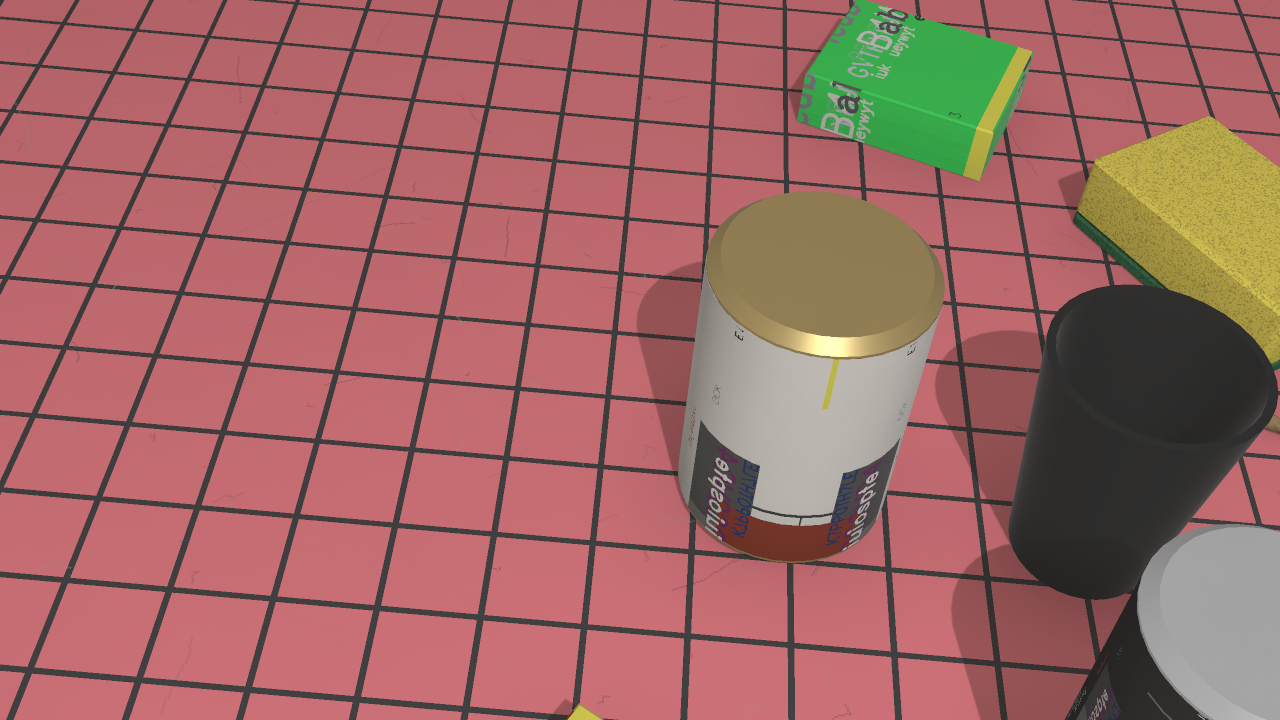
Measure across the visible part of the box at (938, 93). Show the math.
Physical size ≈ 9.0 cm
Endpoints: (819, 54), (1010, 117)
Size in the image = √((1010 − 819)² + (117 − 54)²) = 201 px
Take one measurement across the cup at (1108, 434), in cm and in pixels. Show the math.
Physical size ≈ 10.6 cm
Endpoints: (1014, 551), (1211, 307)
Size in the image = √((1211 − 1014)² + (551 − 307)²) = 314 px
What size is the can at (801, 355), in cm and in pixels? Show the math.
Physical size ≈ 12.6 cm
Endpoints: (743, 552), (849, 196)
Size in the image = √((849 − 743)² + (552 − 196)²) = 371 px
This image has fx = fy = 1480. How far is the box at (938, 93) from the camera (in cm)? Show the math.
Distance = focal length × physical size ÷ size in the image = 1480 × 9.0 ÷ 201 = 66.3 cm
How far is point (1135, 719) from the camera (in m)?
0.366
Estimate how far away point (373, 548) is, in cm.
50.4
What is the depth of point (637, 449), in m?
0.542
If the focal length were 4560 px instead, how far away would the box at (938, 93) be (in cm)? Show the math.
Distance = focal length × physical size ÷ size in the image = 4560 × 9.0 ÷ 201 = 204.2 cm
